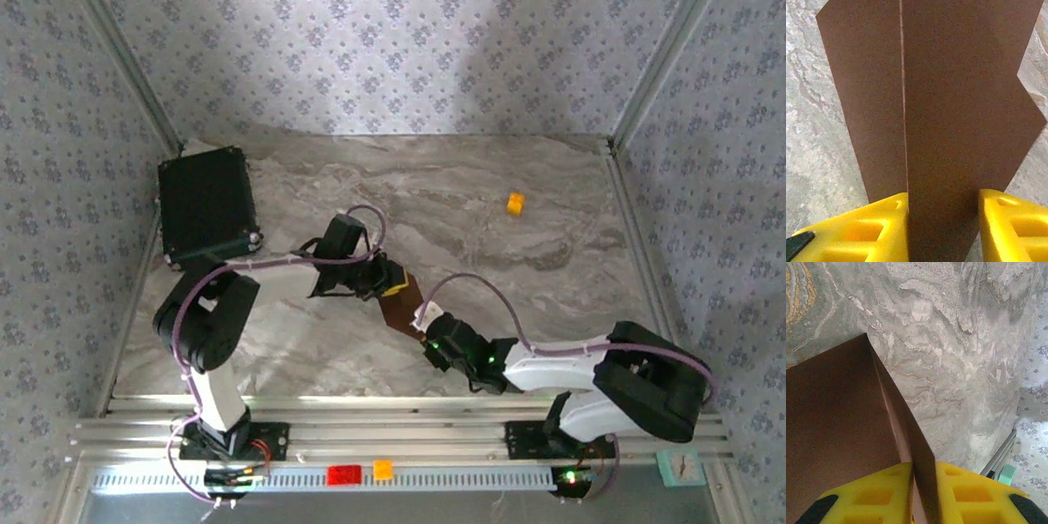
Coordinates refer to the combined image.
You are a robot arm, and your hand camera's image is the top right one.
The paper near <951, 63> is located 51 mm from the end effector's fingertips.
